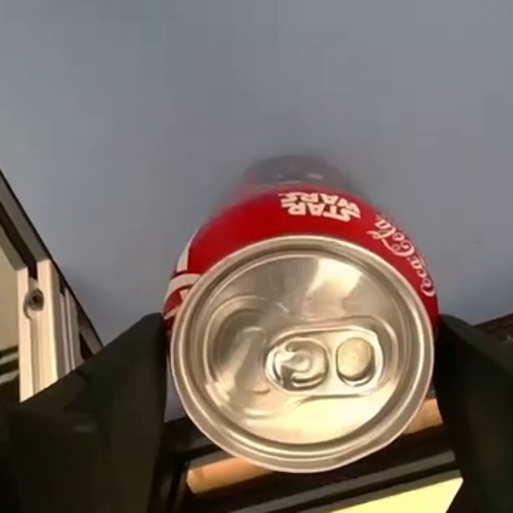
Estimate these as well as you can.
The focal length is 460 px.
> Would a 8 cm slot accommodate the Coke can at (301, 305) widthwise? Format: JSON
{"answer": true}
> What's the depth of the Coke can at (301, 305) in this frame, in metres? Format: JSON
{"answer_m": 0.090}
